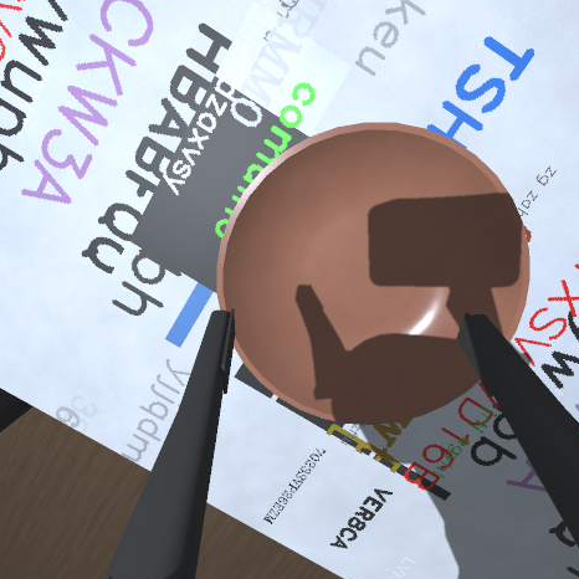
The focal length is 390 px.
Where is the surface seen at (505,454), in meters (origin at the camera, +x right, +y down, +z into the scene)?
(0.124, 0.094, 0.229)

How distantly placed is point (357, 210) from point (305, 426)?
0.127 m

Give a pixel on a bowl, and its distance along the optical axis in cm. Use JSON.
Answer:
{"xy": [370, 271], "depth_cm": 20.2}

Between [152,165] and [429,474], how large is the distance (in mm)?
233

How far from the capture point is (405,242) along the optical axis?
0.648ft

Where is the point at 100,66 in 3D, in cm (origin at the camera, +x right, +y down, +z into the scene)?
(-9.2, -10.9, 18.6)

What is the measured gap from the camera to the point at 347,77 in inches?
7.21

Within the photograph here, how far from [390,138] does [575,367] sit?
0.531 ft

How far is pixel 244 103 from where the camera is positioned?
188 mm

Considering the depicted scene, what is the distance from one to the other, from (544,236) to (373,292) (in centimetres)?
9.0

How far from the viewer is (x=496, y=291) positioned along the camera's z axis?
0.605ft

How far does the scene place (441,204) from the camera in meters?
0.185

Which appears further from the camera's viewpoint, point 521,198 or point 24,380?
point 24,380

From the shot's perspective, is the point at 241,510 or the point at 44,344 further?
the point at 241,510

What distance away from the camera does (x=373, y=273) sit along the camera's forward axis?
0.202 meters

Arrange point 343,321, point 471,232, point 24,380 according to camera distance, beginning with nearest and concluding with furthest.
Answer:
point 471,232 → point 343,321 → point 24,380

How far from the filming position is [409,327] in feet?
0.682

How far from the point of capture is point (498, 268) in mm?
182
